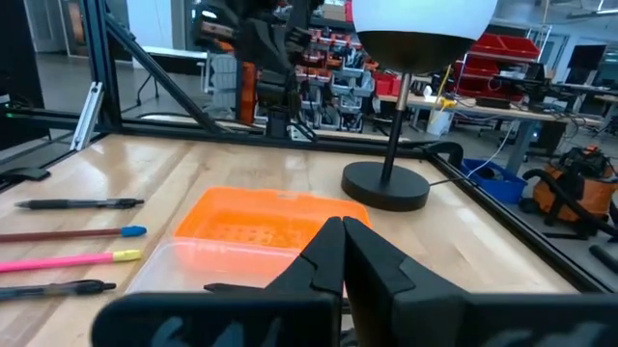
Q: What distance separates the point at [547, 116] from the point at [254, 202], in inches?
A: about 110.8 in
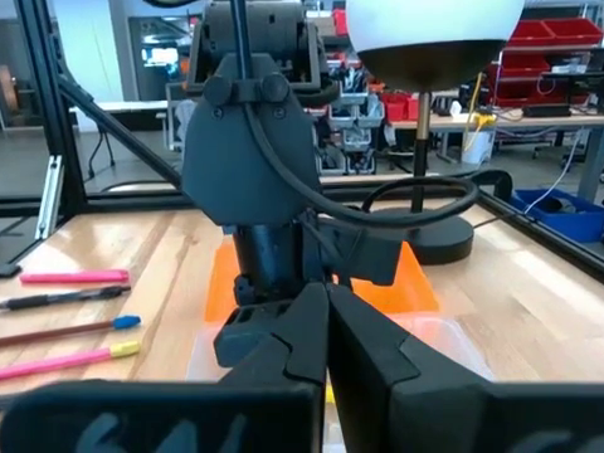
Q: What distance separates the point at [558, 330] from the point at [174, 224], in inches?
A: about 20.7 in
